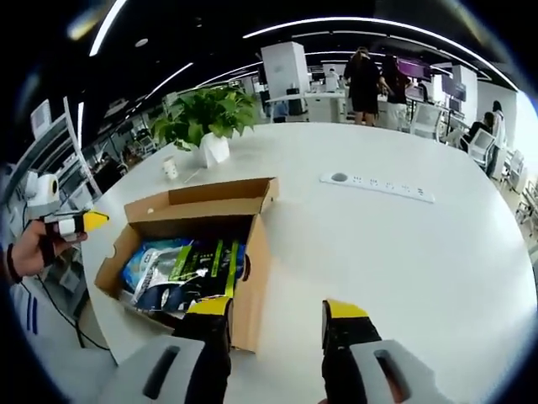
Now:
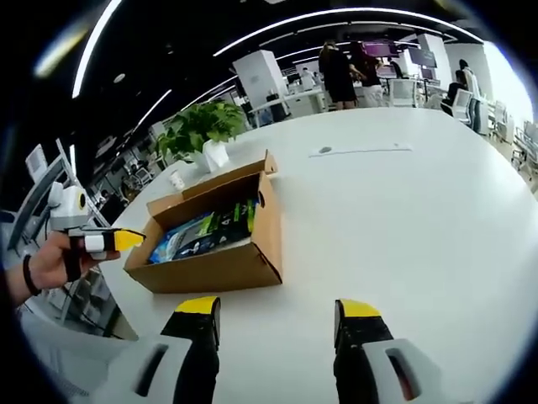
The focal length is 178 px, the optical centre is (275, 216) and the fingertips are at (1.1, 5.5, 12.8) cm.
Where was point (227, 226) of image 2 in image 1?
[202, 281]
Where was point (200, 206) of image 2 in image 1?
[181, 227]
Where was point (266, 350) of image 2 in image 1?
out of view
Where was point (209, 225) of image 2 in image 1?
[184, 266]
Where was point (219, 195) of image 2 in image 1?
[202, 223]
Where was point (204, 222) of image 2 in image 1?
[180, 255]
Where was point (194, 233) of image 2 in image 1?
[168, 268]
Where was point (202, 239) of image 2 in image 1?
[172, 287]
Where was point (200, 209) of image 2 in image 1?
[181, 230]
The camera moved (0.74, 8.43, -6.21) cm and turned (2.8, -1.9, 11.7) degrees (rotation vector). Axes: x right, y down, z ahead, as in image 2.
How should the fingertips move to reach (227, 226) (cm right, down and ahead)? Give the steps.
In image 1: (202, 281)
Lens distortion: too large to triangulate
Estimated depth: about 24.4 cm
Right of the camera: about -6.8 cm
Down from the camera: about 1.4 cm
Offset = (right, down, depth) - fingertips = (-6.8, 1.4, 24.4) - (1.1, 5.5, 12.8) = (-7.9, -4.1, 11.6) cm
Between the fingers? no
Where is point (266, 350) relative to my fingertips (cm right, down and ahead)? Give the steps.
In image 1: out of view, so can't triangulate
Estimated depth: about 16.0 cm
Right of the camera: about -1.1 cm
Down from the camera: about 15.2 cm
Offset = (right, down, depth) - fingertips = (-1.1, 15.2, 16.0) - (1.1, 5.5, 12.8) = (-2.2, 9.7, 3.2) cm
Between the fingers? no
